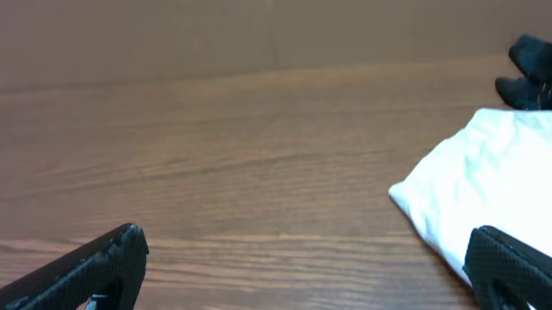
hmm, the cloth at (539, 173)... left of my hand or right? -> right
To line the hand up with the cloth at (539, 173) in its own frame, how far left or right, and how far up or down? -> 0.199 metres to the right; 0.095 metres down
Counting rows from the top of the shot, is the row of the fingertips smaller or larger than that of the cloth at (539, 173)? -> larger
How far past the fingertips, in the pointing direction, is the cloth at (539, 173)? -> 0.177 metres
